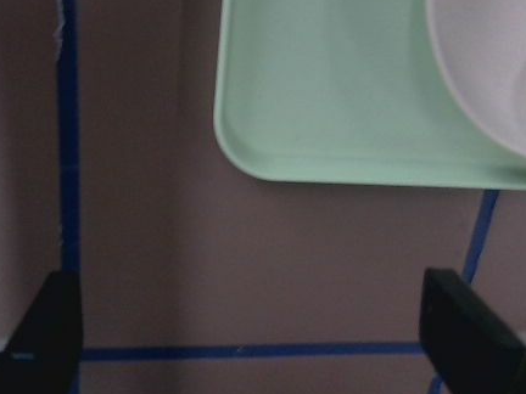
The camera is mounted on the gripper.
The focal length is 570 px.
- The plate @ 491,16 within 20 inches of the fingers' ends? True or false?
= True.
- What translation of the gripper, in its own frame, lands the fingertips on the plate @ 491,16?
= Right by 5.1 inches; up by 3.0 inches; forward by 6.0 inches.
